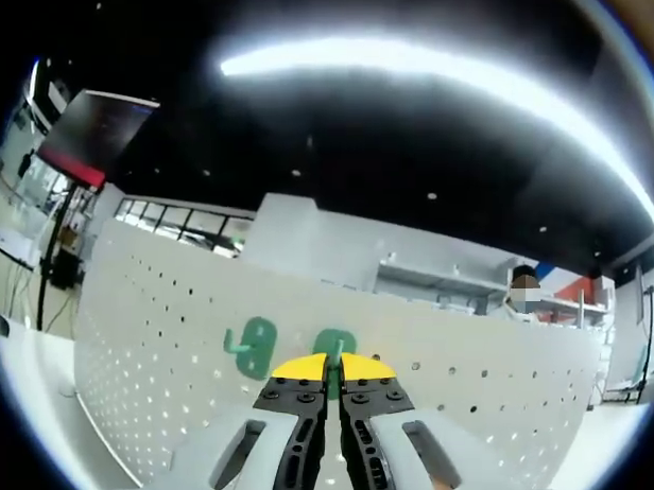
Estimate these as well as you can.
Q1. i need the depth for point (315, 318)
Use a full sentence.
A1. The z-distance from the camera to point (315, 318) is 0.14 m.

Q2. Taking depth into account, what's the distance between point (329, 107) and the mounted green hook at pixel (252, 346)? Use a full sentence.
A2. Point (329, 107) and the mounted green hook at pixel (252, 346) are 2.09 m apart.

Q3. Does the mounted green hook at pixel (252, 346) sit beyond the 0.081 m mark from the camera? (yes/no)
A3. Yes

